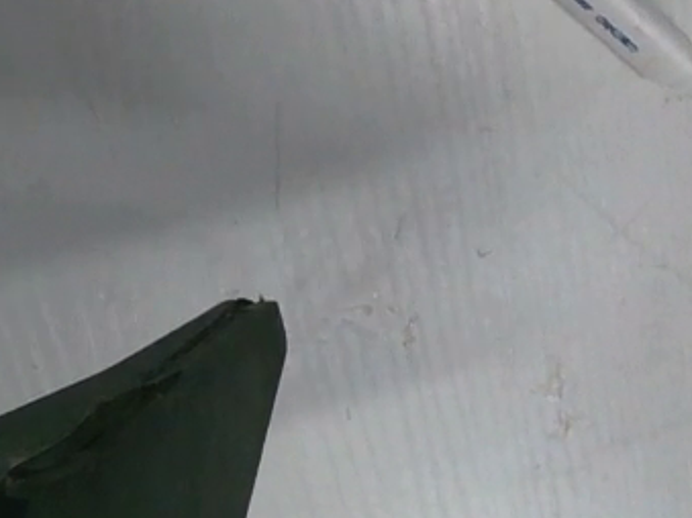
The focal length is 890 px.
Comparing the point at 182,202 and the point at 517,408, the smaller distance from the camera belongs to the point at 182,202.
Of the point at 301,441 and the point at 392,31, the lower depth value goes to the point at 392,31.
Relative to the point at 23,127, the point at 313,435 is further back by 3.6 centimetres.
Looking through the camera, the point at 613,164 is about 20.2 centimetres away.
